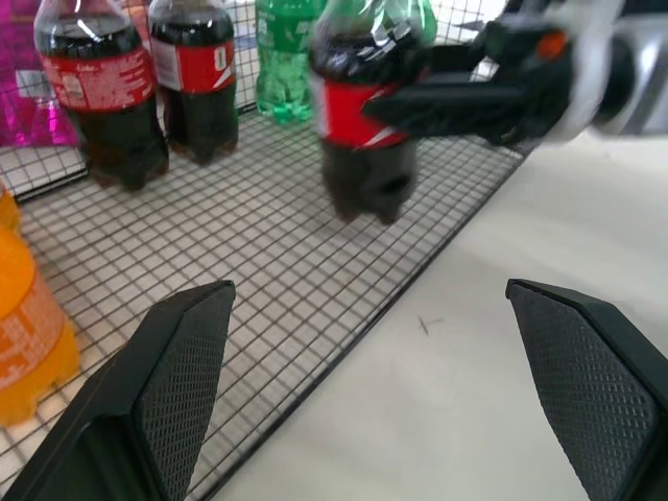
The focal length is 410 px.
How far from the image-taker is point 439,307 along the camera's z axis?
253mm

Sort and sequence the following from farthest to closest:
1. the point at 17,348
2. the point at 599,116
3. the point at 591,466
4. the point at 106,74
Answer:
the point at 106,74 → the point at 599,116 → the point at 17,348 → the point at 591,466

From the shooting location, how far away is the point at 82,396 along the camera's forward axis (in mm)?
61

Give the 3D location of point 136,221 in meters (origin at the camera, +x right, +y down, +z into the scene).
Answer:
(-0.139, -0.021, 0.290)

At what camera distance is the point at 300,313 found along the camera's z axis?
245 mm

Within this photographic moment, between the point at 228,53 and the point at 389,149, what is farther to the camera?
the point at 228,53

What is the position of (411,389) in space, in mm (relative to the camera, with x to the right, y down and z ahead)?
(41, 72, 213)

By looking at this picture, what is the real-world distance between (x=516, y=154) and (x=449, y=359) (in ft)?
0.818

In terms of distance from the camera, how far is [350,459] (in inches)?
7.36

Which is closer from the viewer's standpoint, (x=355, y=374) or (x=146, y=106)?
(x=355, y=374)

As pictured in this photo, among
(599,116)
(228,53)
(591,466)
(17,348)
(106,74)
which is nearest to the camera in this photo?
(591,466)

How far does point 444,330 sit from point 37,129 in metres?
0.345

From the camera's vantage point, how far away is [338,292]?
0.846 ft

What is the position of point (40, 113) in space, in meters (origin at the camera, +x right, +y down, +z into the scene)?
(-0.229, -0.109, 0.318)

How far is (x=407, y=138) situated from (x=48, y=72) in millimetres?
219

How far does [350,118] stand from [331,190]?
5.7 cm

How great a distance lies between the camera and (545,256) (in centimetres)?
29.2

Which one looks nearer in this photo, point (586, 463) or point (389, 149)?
point (586, 463)

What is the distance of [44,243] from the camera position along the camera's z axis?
0.272 metres

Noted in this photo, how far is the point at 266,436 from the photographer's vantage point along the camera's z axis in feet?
0.630

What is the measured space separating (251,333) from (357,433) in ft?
0.264

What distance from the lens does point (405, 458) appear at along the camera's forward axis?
18.8 cm

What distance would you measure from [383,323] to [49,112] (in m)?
0.304
